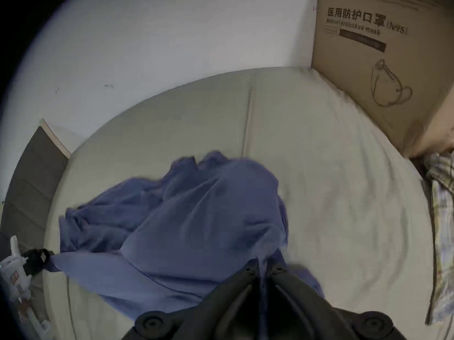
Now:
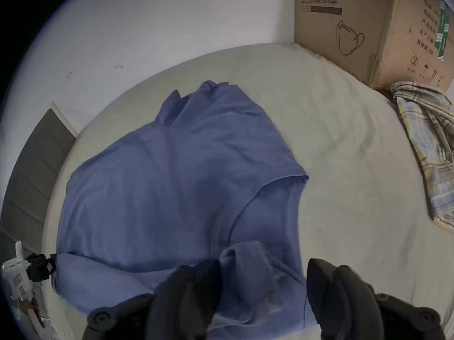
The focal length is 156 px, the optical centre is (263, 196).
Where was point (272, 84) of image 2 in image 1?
[300, 167]
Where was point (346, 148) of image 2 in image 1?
[374, 289]
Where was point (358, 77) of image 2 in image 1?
[391, 137]
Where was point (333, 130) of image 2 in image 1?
[367, 266]
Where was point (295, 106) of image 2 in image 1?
[331, 222]
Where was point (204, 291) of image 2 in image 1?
on the gripper
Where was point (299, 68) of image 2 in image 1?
[329, 124]
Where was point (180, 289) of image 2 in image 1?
on the gripper
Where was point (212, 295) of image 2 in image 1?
on the gripper
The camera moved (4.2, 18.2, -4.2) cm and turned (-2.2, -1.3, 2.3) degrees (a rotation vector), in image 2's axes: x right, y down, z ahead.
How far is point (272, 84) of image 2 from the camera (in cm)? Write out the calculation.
In image 1: (300, 167)
Lens distortion: too large to triangulate
Depth ≈ 28.0 cm
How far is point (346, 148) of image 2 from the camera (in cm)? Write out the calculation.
In image 1: (374, 289)
Lens distortion: too large to triangulate
Depth ≈ 19.4 cm
